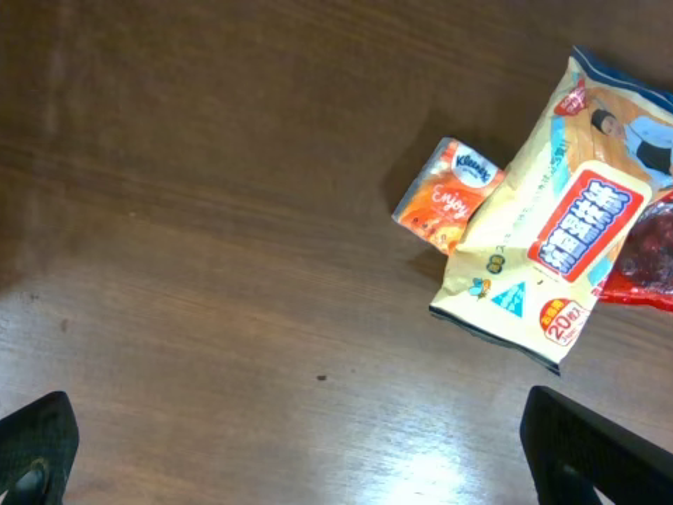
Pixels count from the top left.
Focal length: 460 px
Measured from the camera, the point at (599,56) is 37.0 centimetres away.
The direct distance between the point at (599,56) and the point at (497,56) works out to 8.3 centimetres.
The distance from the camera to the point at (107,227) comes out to 34.2 centimetres.
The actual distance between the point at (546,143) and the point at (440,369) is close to 20.3 centimetres.
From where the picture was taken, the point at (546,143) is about 33.8 centimetres away.
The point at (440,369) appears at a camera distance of 40.7 centimetres.
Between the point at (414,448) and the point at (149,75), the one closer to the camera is the point at (149,75).
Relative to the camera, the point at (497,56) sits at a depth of 35.9 centimetres.
